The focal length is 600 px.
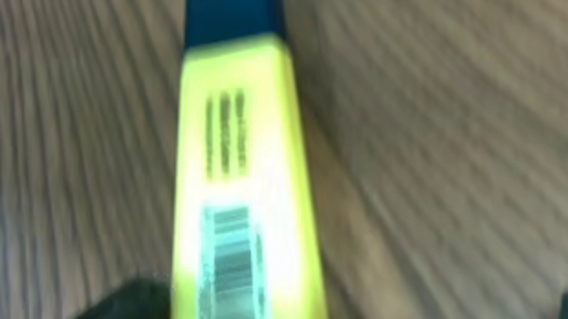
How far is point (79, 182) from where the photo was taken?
5.57 inches

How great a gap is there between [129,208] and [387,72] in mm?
66

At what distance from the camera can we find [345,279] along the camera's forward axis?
11.4cm

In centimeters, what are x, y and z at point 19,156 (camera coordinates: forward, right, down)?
(15.0, -6.1, -0.1)

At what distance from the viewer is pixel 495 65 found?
13.5cm

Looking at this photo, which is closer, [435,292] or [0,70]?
[435,292]

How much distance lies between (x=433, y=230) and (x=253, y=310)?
0.039 metres

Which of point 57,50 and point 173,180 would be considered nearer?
point 173,180

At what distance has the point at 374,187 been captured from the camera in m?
0.124

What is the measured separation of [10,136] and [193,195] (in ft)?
0.219

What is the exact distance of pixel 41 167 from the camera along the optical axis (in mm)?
147

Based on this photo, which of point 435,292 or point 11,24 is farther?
point 11,24

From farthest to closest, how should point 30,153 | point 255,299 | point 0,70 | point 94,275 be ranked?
point 0,70 → point 30,153 → point 94,275 → point 255,299

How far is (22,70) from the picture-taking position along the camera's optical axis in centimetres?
16.9

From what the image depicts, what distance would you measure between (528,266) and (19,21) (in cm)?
15.6

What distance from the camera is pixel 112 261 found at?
0.128 meters

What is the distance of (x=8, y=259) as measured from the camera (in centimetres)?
13.3

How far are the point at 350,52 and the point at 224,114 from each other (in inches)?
1.66

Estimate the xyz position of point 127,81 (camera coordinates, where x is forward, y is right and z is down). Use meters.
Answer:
(0.158, -0.039, -0.020)

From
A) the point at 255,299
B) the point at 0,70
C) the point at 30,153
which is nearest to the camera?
the point at 255,299

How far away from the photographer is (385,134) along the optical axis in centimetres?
13.1

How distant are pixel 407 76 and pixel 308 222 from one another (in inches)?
1.96

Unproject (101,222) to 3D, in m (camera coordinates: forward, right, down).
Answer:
(0.134, -0.037, 0.013)
